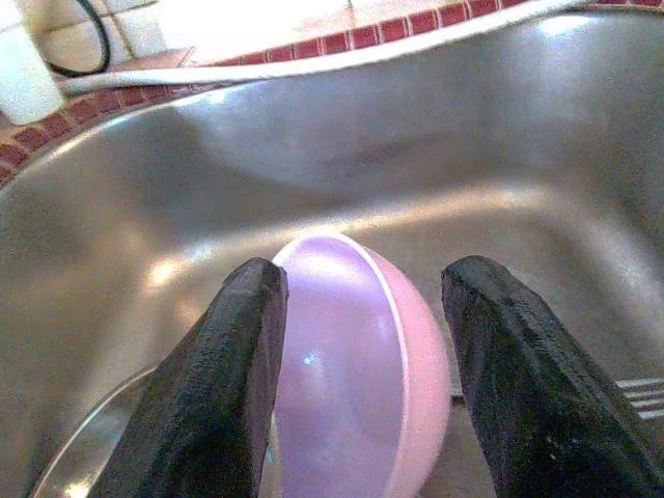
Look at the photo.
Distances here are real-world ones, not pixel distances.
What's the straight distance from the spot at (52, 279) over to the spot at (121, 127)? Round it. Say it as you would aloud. Eleven centimetres
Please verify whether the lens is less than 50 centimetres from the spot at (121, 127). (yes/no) Yes
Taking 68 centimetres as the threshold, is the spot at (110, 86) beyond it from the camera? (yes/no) No
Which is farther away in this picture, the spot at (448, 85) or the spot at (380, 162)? The spot at (380, 162)
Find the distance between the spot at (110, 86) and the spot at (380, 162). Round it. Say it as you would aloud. Twenty centimetres
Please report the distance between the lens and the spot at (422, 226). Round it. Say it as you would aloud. Thirty-four centimetres
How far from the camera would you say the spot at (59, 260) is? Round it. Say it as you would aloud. Twenty-nine centimetres
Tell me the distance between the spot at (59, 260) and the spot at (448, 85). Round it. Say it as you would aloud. Twenty-nine centimetres
